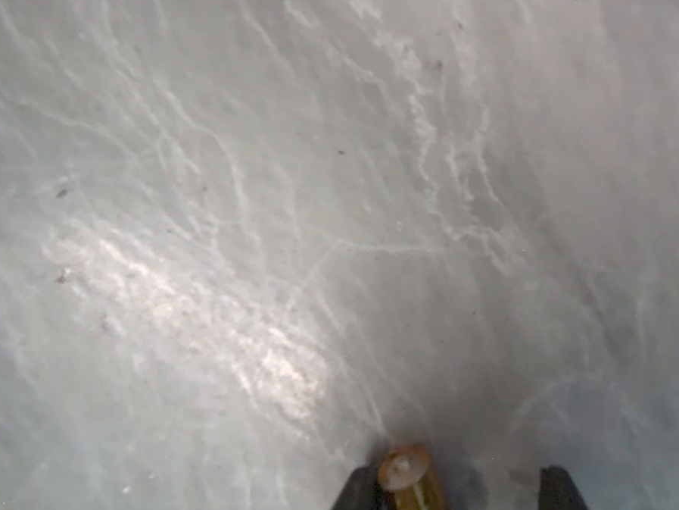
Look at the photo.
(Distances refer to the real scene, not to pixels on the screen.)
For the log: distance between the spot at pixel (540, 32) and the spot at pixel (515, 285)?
4.1 centimetres

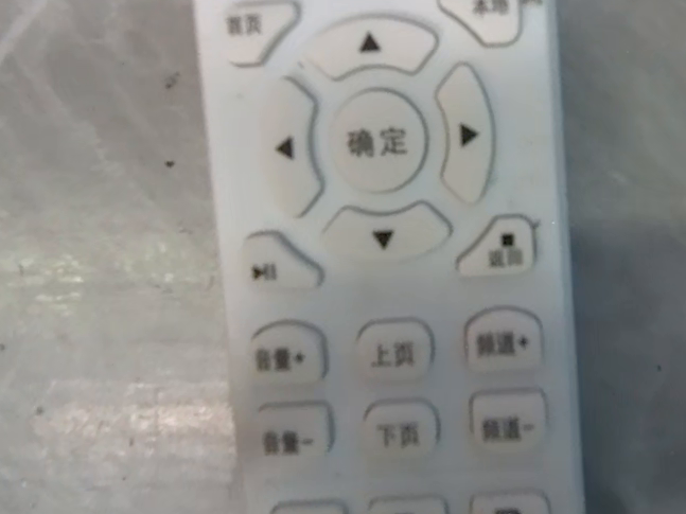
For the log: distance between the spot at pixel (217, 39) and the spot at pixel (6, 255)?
5.7 centimetres

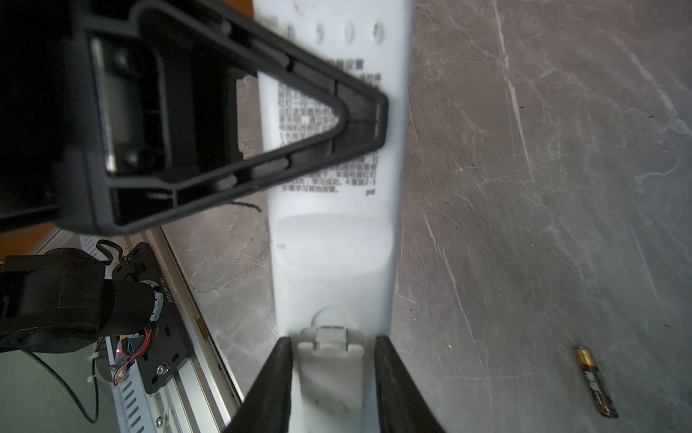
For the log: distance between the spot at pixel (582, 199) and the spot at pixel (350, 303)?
28.1 centimetres

